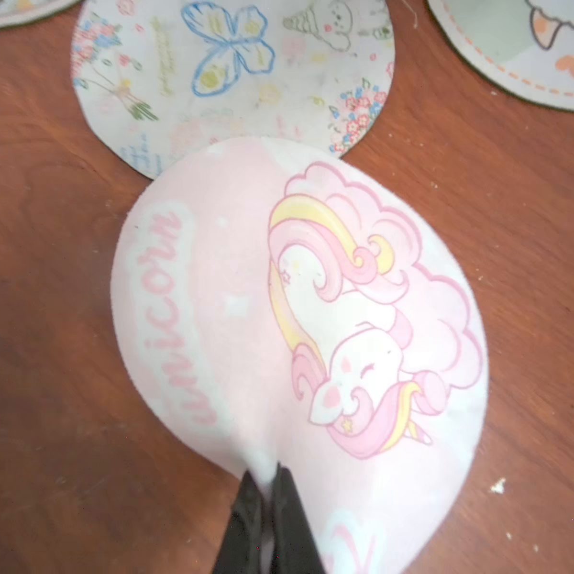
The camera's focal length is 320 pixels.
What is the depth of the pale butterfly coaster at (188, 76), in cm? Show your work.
Physical span ≈ 17.5 cm
Opposite edges: (75, 88), (389, 88)
Span in the image = 389 - 75 = 314 px
Distance from the camera = focal length × physical span / span in the image = 320 × 17.5 / 314 = 17.8 cm
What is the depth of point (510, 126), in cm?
17.7
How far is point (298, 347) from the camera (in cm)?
12.5
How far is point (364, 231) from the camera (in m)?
0.145
